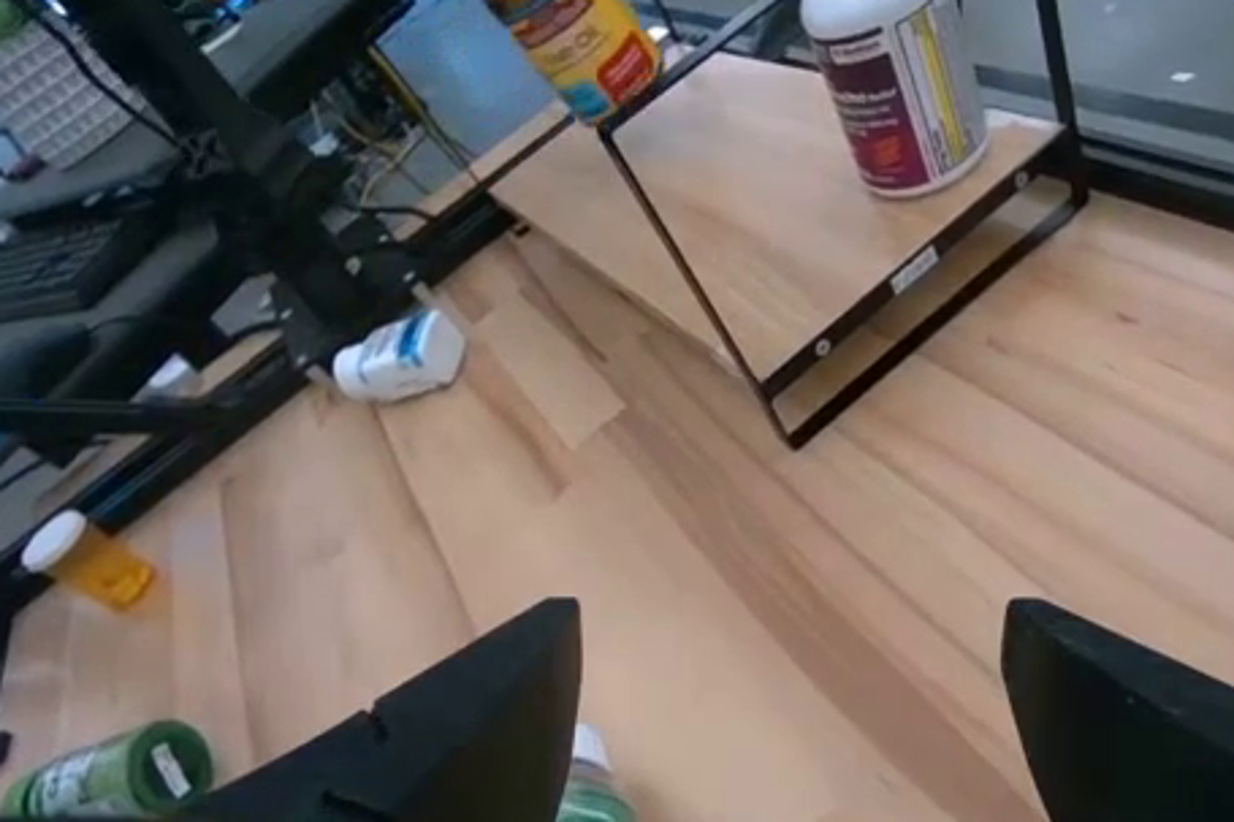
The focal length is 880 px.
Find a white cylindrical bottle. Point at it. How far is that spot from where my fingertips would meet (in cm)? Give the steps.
Where the fingertips would meet: pixel (805, 629), depth ≈ 10.9 cm
White cylindrical bottle: pixel (885, 31), depth ≈ 36.9 cm
Ahead = object depth - fingertip depth = 36.9 - 10.9 = 26.0 cm
Right of the fingertips ≈ 5.9 cm
Down from the fingertips ≈ -20.7 cm
Straight-line distance = √(ahead² + right² + down²) = √(26.0² + 5.9² + (-20.7)²) = 33.8 cm
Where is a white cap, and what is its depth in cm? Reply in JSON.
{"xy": [50, 546], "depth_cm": 58.4}
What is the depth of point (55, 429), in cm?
65.0
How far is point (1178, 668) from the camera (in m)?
0.084
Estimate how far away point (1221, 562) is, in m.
0.304
